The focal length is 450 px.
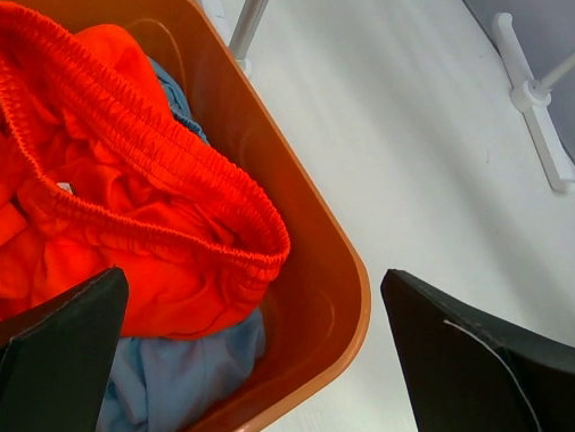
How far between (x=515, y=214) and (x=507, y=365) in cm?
64.6

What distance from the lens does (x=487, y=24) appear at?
2.843ft

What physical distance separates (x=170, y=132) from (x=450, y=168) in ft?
1.488

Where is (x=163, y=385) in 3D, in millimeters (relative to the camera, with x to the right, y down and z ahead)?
(-95, 130, 331)

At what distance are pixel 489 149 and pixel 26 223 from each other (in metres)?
0.637

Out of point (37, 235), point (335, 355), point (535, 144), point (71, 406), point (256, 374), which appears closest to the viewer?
point (71, 406)

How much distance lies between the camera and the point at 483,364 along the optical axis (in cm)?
8.7

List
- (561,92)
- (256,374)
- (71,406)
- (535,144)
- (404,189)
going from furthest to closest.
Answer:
(561,92) → (535,144) → (404,189) → (256,374) → (71,406)

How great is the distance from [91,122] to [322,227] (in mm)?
197

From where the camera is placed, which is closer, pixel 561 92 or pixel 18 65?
pixel 18 65

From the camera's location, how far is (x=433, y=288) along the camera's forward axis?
0.400ft

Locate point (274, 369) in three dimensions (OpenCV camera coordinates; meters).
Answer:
(-0.011, 0.133, 0.382)

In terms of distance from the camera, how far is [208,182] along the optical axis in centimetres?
36.3

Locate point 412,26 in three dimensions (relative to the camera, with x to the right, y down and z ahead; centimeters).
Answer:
(21.3, -32.3, 77.2)

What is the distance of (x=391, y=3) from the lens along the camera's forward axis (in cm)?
78.2

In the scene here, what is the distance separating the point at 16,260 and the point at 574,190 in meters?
0.749

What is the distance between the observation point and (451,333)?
0.330 ft

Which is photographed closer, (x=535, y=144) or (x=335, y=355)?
(x=335, y=355)

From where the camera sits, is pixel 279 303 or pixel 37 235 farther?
pixel 279 303

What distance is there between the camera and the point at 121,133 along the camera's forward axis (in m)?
0.331

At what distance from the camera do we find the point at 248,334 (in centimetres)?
39.8

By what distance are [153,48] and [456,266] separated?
44.2 cm

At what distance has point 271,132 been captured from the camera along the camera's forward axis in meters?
0.367
